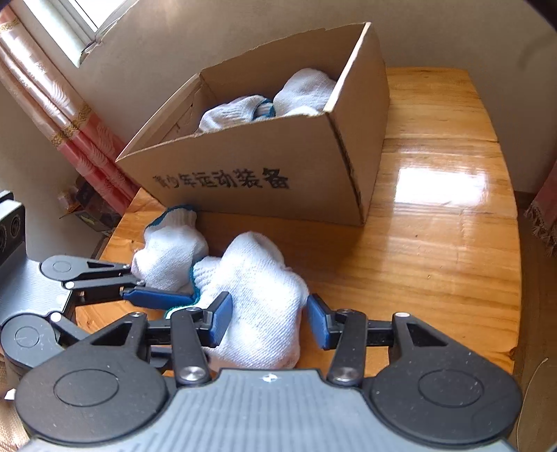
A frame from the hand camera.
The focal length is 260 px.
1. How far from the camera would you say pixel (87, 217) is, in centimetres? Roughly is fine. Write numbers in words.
one hundred twenty-one centimetres
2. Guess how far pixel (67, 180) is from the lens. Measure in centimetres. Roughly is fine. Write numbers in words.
one hundred eighteen centimetres
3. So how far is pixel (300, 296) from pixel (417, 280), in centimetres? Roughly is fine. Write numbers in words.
nine centimetres
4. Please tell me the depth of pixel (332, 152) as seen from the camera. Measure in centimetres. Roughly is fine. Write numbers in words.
fifteen centimetres
